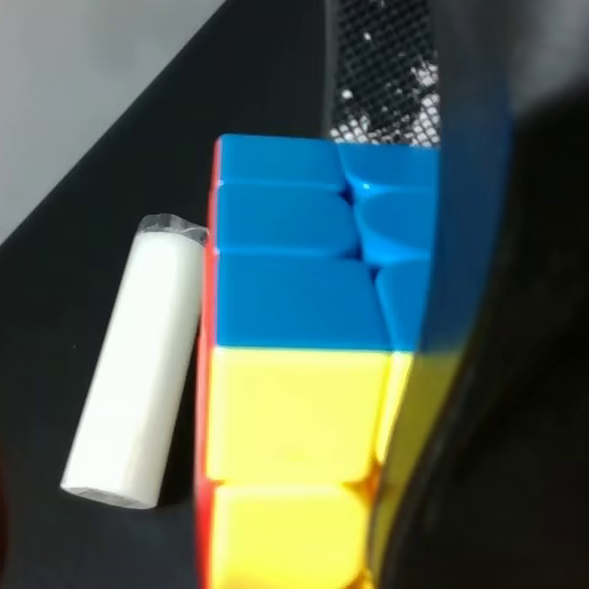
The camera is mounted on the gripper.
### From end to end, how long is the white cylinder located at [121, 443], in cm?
Roughly 16.2 centimetres.

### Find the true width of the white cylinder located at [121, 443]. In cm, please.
Roughly 4.8 centimetres.

